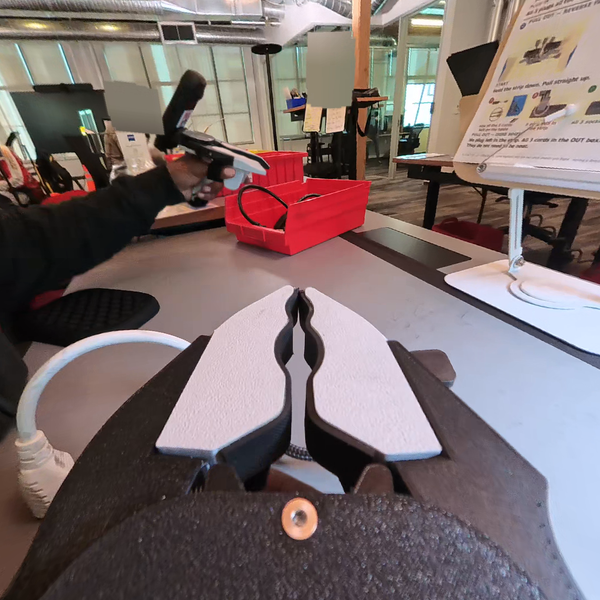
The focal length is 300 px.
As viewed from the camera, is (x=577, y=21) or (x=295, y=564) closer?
(x=295, y=564)

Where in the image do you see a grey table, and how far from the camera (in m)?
[523, 435], 0.232 m

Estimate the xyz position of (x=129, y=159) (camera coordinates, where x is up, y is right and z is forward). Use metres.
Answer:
(0.539, -0.655, 1.182)

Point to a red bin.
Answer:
(315, 219)

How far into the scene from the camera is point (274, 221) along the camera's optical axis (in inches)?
31.57

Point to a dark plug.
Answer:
(434, 366)

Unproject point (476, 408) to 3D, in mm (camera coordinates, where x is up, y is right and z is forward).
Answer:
(-96, 155, 258)

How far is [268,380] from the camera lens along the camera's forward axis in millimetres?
80

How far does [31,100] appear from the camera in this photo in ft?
15.39

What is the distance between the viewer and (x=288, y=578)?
0.04 meters

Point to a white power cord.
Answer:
(71,354)

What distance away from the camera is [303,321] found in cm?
11.2

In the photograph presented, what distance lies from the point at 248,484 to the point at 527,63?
0.55 meters

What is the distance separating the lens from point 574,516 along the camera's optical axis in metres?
0.18

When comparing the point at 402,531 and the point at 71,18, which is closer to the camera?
the point at 402,531

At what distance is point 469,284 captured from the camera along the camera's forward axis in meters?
0.45

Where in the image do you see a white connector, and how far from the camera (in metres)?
(41,470), 0.188 metres

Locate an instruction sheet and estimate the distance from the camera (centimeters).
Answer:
[570,68], 33.2 centimeters

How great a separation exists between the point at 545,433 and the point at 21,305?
0.64 meters

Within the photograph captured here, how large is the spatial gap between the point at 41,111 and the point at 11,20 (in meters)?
1.40

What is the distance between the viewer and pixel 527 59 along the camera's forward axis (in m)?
0.37

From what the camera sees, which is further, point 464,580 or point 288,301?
point 288,301

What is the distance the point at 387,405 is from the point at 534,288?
17.82 inches
